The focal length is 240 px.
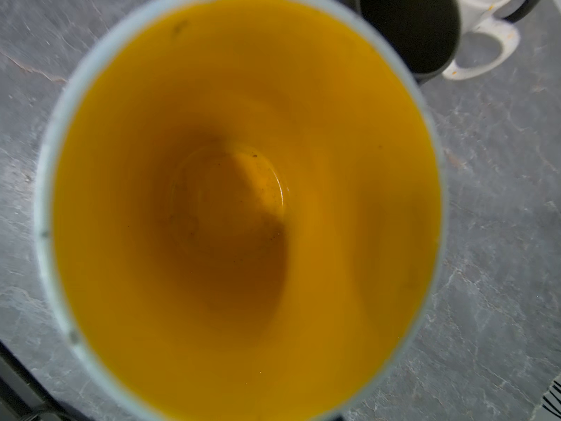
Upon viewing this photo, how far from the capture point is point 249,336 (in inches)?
3.37

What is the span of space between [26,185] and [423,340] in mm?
400

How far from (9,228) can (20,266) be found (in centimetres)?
3.0

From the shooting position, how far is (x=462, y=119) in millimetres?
299

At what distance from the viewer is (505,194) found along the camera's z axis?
314 mm

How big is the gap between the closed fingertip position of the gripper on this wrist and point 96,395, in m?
0.188

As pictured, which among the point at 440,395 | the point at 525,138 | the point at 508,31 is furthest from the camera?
the point at 525,138

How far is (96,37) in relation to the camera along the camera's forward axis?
0.187 meters

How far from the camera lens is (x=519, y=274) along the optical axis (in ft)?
1.035

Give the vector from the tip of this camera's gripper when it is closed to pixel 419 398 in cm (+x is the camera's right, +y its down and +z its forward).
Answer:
(15.8, 13.8, 17.4)

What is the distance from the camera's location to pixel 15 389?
0.164 meters

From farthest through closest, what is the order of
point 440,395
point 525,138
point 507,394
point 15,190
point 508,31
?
point 525,138
point 507,394
point 440,395
point 508,31
point 15,190

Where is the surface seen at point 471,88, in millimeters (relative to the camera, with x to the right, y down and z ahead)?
(228, -137, 304)

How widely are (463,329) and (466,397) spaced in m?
0.070

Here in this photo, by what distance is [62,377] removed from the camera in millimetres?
173

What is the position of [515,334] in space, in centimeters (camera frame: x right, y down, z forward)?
(28.0, 13.9, 31.1)

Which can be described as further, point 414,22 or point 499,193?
point 499,193

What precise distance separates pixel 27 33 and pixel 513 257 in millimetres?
541

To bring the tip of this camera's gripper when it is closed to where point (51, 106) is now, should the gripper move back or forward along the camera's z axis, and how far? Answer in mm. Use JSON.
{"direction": "forward", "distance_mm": 81}

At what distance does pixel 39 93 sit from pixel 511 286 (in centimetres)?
52.3

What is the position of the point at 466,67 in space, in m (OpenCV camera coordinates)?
(0.221, -0.160, 0.303)

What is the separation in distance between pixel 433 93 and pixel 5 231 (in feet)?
1.419

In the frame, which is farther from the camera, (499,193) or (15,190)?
(499,193)

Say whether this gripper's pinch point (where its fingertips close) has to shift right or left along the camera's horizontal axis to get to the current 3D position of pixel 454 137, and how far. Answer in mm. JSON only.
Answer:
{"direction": "right", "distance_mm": 211}

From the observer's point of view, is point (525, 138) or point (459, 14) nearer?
point (459, 14)

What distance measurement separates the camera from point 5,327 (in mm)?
163

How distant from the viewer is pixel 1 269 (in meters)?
0.163
